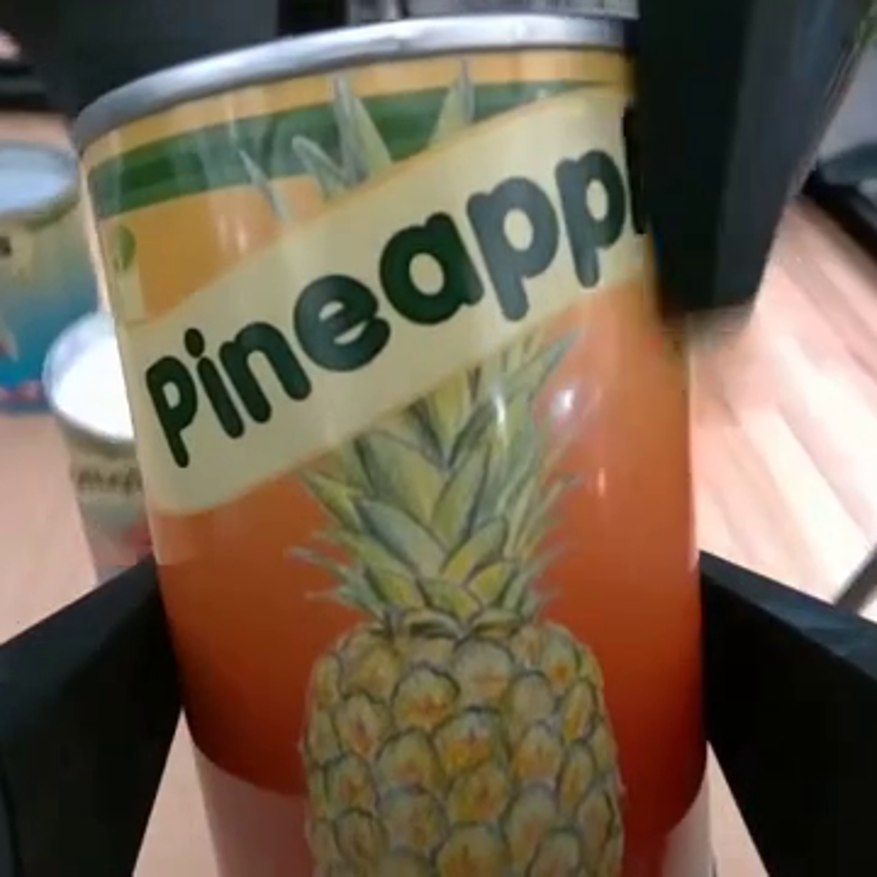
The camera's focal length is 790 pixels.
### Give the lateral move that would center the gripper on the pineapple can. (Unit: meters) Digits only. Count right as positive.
-0.006

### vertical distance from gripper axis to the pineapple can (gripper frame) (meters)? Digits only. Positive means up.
0.031

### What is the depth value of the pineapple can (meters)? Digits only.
0.071

